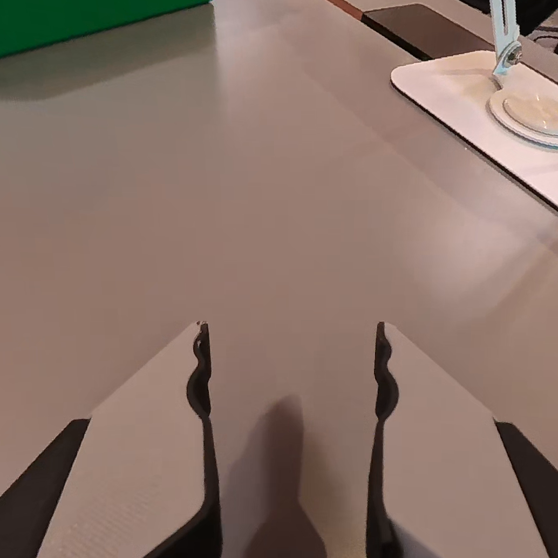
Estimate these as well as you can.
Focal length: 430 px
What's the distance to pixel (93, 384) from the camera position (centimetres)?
18.3
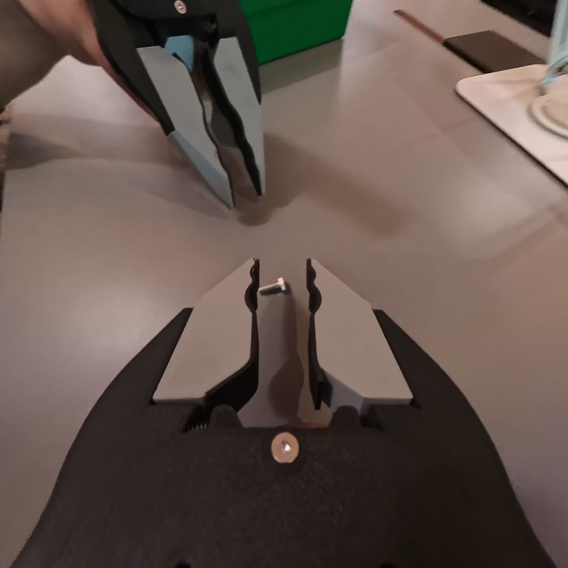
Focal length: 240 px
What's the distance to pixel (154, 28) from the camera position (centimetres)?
13.9
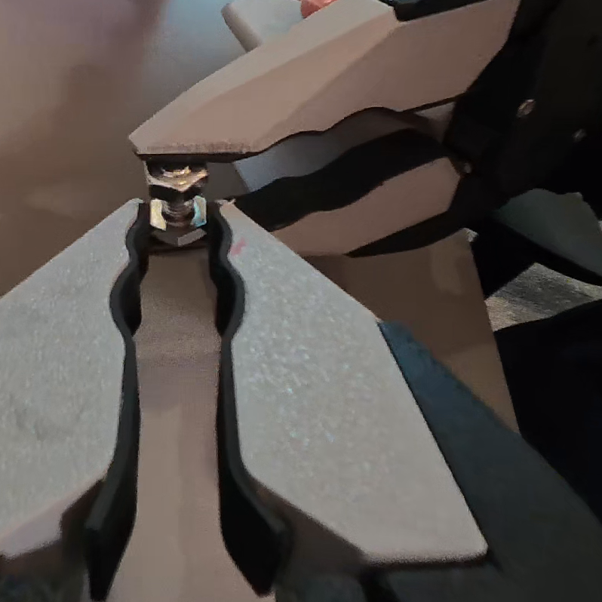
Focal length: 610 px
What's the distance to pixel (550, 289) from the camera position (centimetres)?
186.8
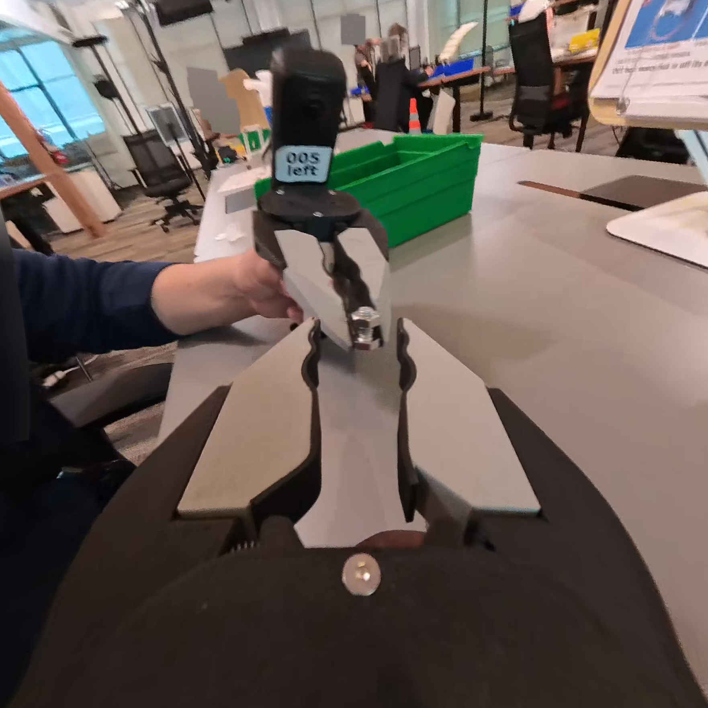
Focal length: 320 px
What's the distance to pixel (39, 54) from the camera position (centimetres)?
474.6
